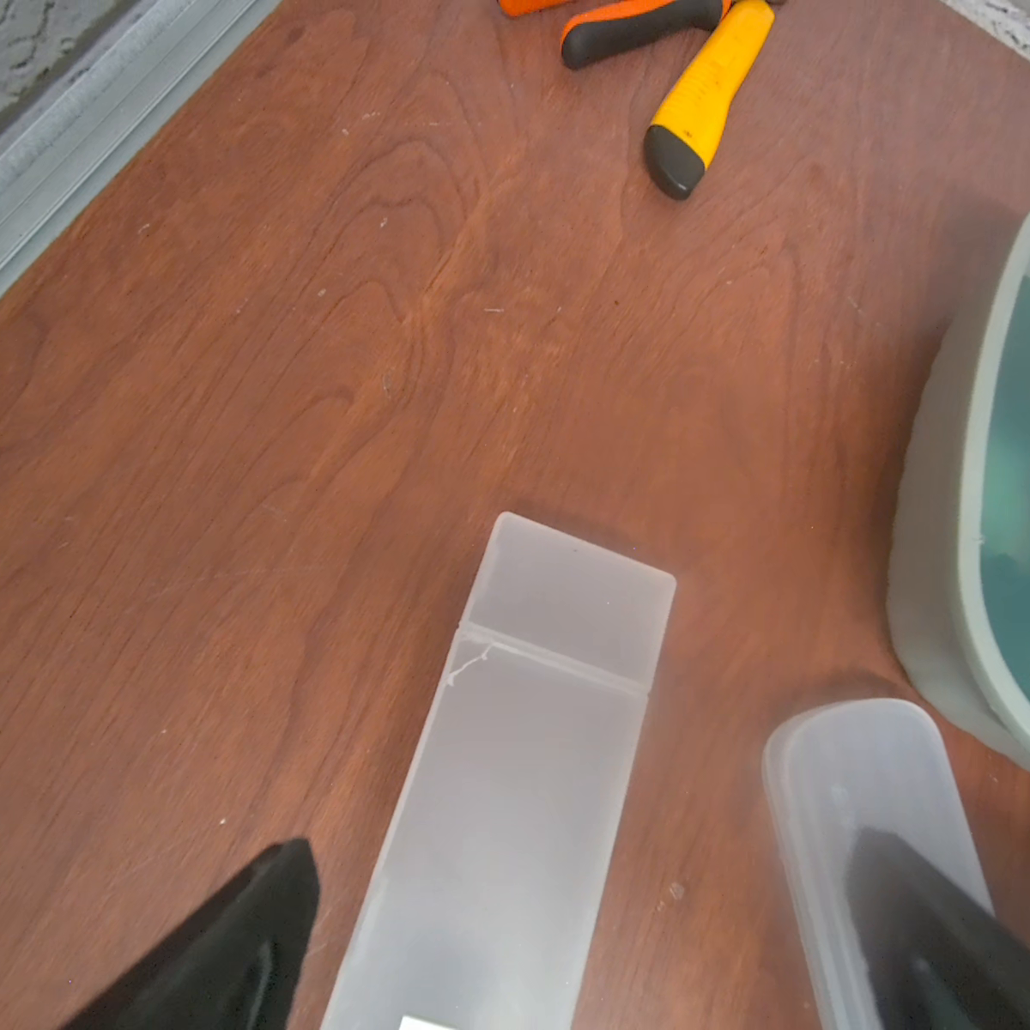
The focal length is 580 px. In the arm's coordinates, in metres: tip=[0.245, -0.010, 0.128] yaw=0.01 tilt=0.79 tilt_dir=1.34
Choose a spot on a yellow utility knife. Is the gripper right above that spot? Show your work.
Yellow utility knife: pixel (682, 137)
Spot straight below the gripper: (519, 784)
Gap right in the image ≈ 0.073 m
Gap up in the image ≈ 0.275 m
Image right, in the arm's axes = (cos(yaw), sin(yaw)) = (cos(0.01), sin(0.01)) = (1.000, 0.010)
Image up, in the arm's axes = (-sin(yaw), cos(yaw)) = (-0.010, 1.000)
Move = gap right * image right + gap up * image up = 0.073 * (1.000, 0.010) + 0.275 * (-0.010, 1.000) = (0.070, 0.276) m
New position = tip + move = (0.245, -0.010) + (0.070, 0.276) = (0.315, 0.266) m
Distance to move = sqrt(0.070^2 + 0.276^2) = 0.285 m
Lined up (within 0.02 m)? 0.285 >= 0.02, so no
